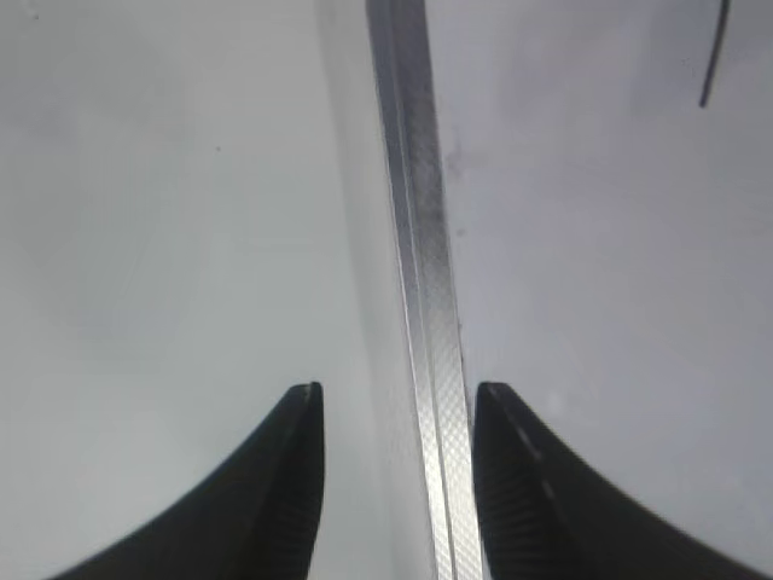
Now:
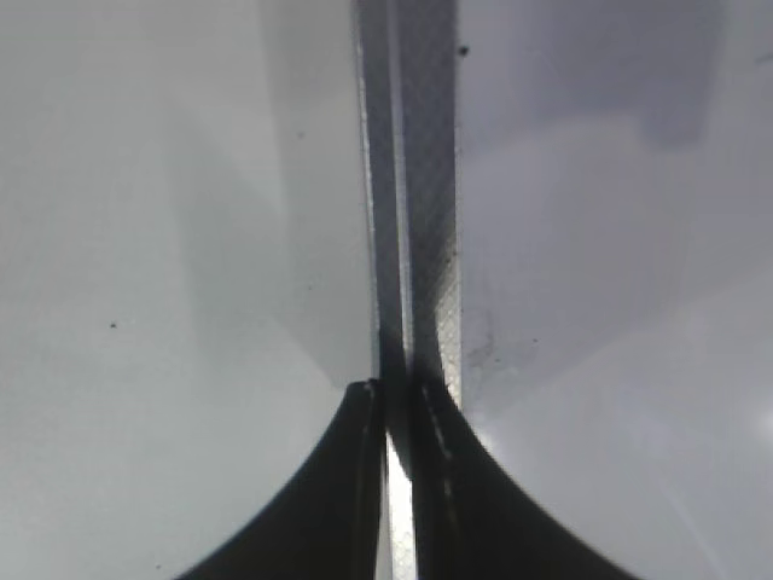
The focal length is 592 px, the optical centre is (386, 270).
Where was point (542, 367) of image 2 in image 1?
[505, 201]
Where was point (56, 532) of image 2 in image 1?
[180, 330]
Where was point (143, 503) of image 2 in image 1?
[237, 308]
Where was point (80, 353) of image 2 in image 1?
[199, 195]
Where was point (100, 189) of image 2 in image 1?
[214, 82]
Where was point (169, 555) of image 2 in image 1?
[254, 349]
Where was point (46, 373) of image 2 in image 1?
[178, 210]
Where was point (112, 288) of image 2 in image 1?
[220, 149]
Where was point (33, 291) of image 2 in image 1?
[172, 152]
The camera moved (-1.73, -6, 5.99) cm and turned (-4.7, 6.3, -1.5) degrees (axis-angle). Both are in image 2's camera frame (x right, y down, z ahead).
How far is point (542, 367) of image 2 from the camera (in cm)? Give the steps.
In image 1: (505, 201)
Lens distortion: small
Corrected for the turn = (505, 201) rotated by (4.7, -6.3, 1.5) degrees = (442, 155)
Shift in y = 155 − 367 = -212 px
Pixels from centre = 155 − 270 = -115 px
Depth = (focal length × move down − pixels from centre × move ahead) / shift = (592 × (-6) − (-115) × 5.99) / (-212) = (-3552 − (-688.85)) / (-212) = -2863.15 / (-212) = 13.5 cm
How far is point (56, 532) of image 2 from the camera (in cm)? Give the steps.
In image 1: (180, 330)
Lens distortion: small
Corrected for the turn = (180, 330) rotated by (4.7, -6.3, 1.5) degrees = (104, 276)
Shift in y = 276 − 532 = -256 px
Pixels from centre = 276 − 270 = 6 px
Depth = (focal length × move down − pixels from centre × move ahead) / shift = (592 × (-6) − 6 × 5.99) / (-256) = (-3552 − 35.94) / (-256) = -3587.94 / (-256) = 14.0 cm
